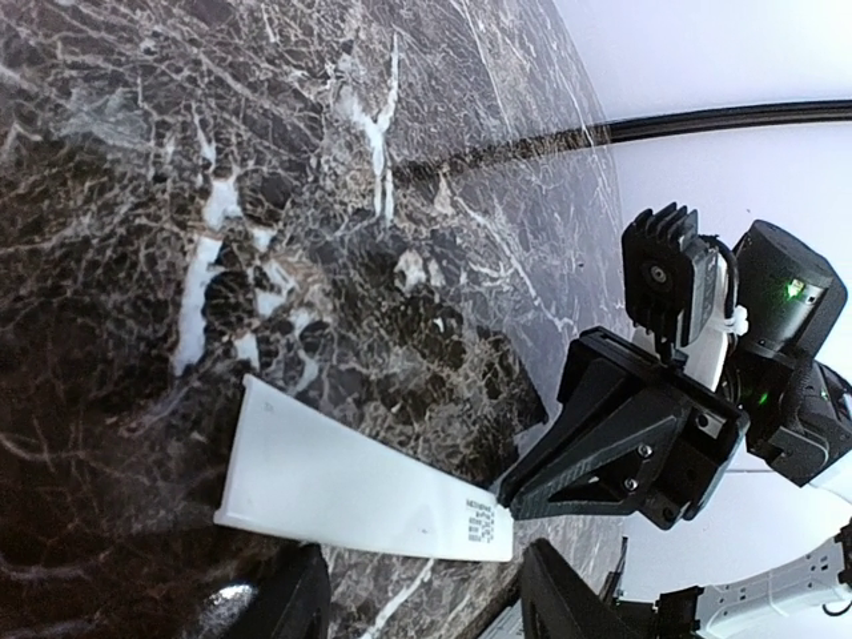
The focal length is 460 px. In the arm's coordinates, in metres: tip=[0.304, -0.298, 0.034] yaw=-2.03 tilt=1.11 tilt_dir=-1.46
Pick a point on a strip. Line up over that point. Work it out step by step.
Strip: pixel (353, 483)
Spot straight below the gripper: (352, 545)
Error right in the image ≈ 0.001 m
Error up in the image ≈ 0.015 m
Image right, in the arm's axes = (cos(yaw), sin(yaw)) = (cos(-2.03), sin(-2.03)) = (-0.443, -0.896)
Image up, in the arm's axes = (-sin(yaw), cos(yaw)) = (0.896, -0.443)
Move = error right × image right + error up × image up = 0.001 × (-0.443, -0.896) + 0.015 × (0.896, -0.443) = (0.013, -0.008) m
New position = tip + move = (0.304, -0.298) + (0.013, -0.008) = (0.317, -0.306) m
Length of the move = √(0.013² + (-0.008)²) = 0.015 m
Lined up before the move (within 0.02 m)? 0.015 < 0.02, so yes
